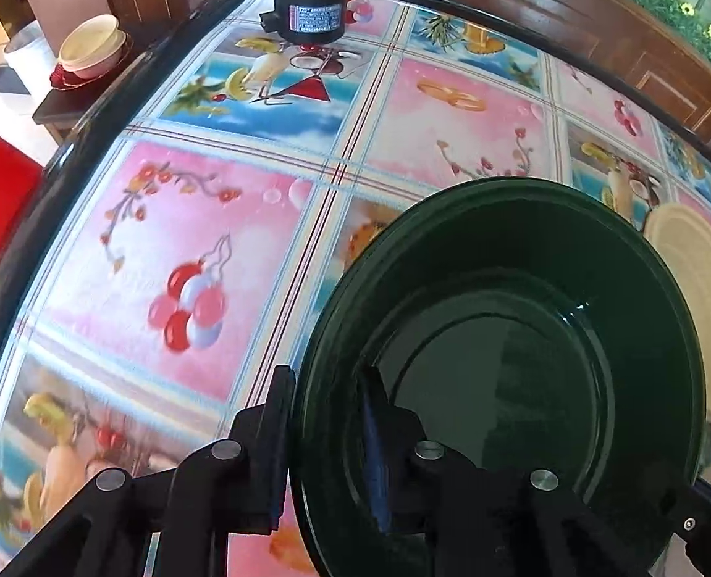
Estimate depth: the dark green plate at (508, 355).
Roughly 0.166 m.
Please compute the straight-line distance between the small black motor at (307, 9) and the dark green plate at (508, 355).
Around 0.263 m, point to point.
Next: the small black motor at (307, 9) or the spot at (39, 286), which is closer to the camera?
The spot at (39, 286) sits closer.
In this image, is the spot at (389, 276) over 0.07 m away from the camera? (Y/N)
Y
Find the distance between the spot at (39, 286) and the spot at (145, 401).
approx 0.099 m
